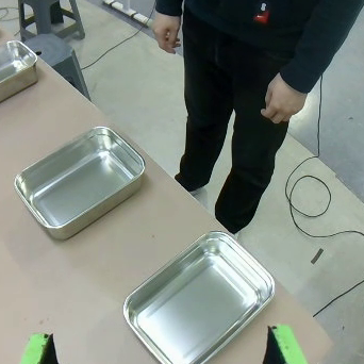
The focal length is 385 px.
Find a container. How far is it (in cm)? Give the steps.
Location: (200, 301)
Opposite edges: (146, 346), (253, 257)
Apparent size = √((253 − 146)² + (346 − 257)²) = 139 px
Physical size ≈ 18.8 cm
Distance = focal length × physical size / apparent size = 385 × 18.8 / 139 = 52.1 cm
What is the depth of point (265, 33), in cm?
70.2
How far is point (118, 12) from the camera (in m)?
2.434
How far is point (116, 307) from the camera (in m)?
0.536
